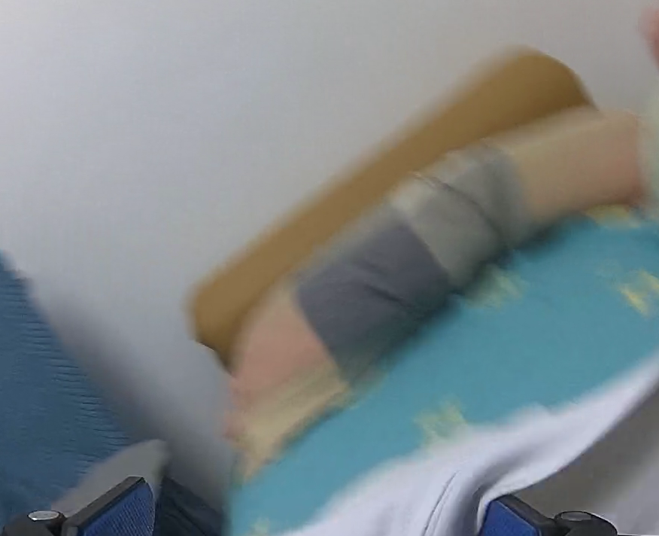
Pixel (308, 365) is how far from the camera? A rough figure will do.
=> 621 millimeters.
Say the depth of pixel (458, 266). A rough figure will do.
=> 637 millimeters.
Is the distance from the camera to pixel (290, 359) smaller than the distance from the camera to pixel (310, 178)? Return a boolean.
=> True
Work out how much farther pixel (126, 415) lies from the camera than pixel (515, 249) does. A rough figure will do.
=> 512 millimeters.
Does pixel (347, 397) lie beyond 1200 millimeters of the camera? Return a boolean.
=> False
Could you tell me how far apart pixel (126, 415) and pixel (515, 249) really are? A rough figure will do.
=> 914 millimeters.
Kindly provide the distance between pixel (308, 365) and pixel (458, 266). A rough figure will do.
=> 206 millimeters.
